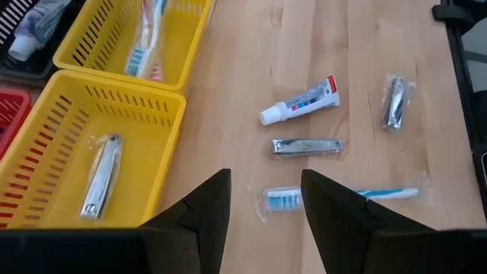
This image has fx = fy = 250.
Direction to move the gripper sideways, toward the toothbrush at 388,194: right.
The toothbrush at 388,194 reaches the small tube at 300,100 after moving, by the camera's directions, 8.6 cm left, 9.8 cm up and 1.4 cm forward.
